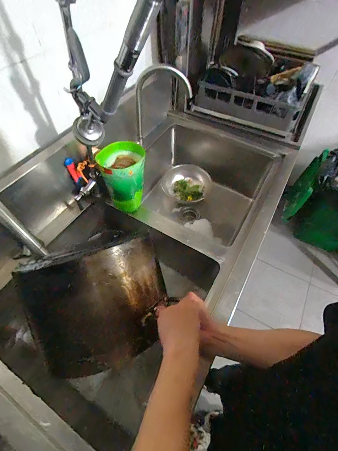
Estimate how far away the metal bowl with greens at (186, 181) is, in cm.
115.0
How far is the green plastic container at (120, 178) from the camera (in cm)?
73.3
